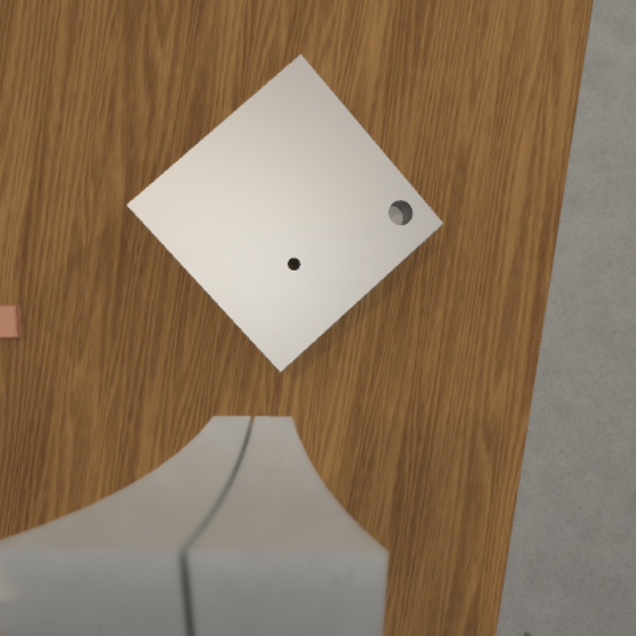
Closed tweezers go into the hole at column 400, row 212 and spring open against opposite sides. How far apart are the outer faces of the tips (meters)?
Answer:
0.013
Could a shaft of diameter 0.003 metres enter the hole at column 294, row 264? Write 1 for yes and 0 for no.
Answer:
1
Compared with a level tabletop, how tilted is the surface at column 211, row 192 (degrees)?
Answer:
0
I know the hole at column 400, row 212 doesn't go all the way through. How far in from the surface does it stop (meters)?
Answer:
0.019
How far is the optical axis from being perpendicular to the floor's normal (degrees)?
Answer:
82
